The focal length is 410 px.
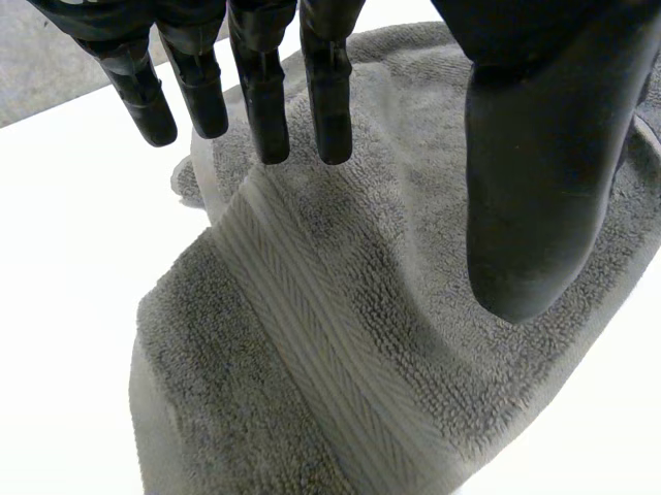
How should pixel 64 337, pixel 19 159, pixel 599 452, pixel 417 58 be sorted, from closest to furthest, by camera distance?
1. pixel 599 452
2. pixel 64 337
3. pixel 417 58
4. pixel 19 159

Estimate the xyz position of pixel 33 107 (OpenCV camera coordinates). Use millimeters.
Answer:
(-451, -217, 608)

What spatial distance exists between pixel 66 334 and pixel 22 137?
1.434ft

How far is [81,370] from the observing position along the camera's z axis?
21.3 cm

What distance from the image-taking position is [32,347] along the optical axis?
23.0cm

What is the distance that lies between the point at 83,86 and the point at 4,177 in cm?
27.8

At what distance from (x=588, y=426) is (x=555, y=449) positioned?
20 mm

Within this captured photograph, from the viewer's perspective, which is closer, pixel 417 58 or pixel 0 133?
pixel 417 58

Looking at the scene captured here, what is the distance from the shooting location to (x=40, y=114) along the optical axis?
0.60 m

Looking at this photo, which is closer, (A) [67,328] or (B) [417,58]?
(A) [67,328]

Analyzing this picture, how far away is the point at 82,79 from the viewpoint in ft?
2.03

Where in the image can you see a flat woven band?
(311, 330)

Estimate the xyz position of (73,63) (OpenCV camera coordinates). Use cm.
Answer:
(-38.7, -28.2, 60.3)

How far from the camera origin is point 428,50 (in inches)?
13.47

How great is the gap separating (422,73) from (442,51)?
0.03m

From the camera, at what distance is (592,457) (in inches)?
6.68

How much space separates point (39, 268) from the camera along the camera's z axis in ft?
0.92

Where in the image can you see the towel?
(341, 341)

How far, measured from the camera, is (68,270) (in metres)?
0.27
